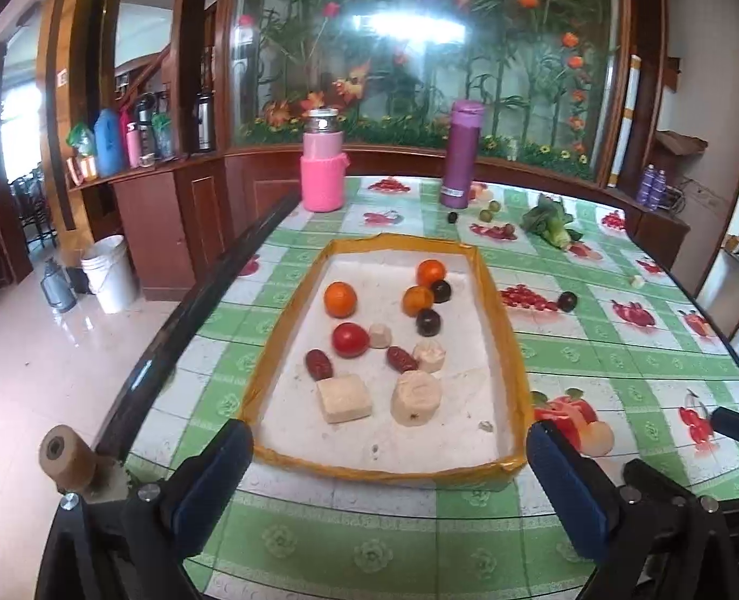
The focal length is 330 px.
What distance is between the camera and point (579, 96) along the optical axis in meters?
1.107

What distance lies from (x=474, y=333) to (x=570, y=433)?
0.451ft

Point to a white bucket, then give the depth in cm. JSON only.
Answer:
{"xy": [108, 273], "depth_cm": 136.3}

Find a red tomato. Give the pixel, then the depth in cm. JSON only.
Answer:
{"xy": [350, 340], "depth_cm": 27.6}

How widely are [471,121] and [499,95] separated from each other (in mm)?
955

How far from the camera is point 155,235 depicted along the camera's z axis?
136.3 centimetres

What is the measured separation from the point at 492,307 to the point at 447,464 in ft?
0.512

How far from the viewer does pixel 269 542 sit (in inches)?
6.07

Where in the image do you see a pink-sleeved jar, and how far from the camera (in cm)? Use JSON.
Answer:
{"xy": [322, 176], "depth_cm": 53.7}

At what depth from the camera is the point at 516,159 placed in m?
1.309

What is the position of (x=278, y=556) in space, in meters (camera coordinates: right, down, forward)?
(-0.057, 0.150, 0.147)

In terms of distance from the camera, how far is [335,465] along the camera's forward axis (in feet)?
0.659

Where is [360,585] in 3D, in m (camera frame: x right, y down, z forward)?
(-0.008, 0.160, 0.136)

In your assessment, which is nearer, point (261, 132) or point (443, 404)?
point (443, 404)

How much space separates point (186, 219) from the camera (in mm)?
1339

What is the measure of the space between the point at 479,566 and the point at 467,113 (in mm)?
643

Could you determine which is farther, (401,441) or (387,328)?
(387,328)

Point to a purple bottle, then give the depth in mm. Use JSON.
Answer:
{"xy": [464, 152], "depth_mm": 571}

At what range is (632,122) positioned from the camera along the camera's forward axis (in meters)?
1.137

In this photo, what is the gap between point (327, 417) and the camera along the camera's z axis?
0.715ft
